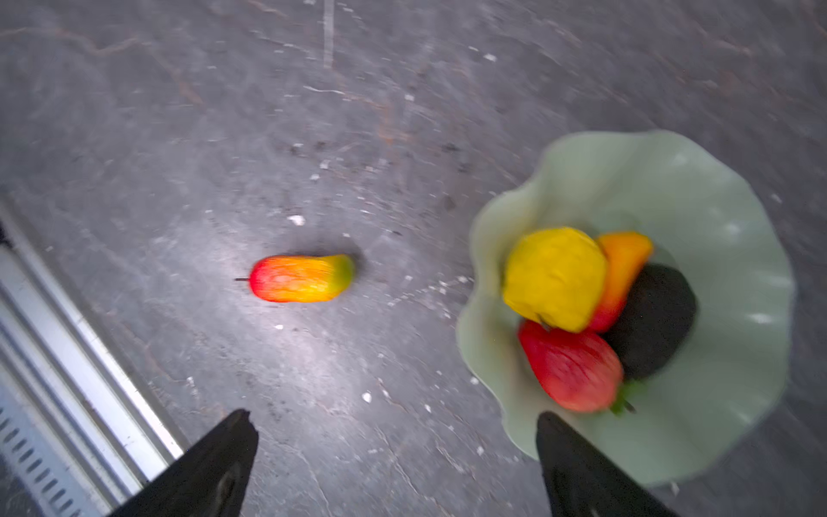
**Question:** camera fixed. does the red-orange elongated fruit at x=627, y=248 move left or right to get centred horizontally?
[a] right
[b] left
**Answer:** b

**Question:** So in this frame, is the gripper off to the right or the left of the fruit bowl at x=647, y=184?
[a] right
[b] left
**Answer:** b

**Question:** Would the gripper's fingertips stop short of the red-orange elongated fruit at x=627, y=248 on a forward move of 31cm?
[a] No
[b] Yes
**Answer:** a

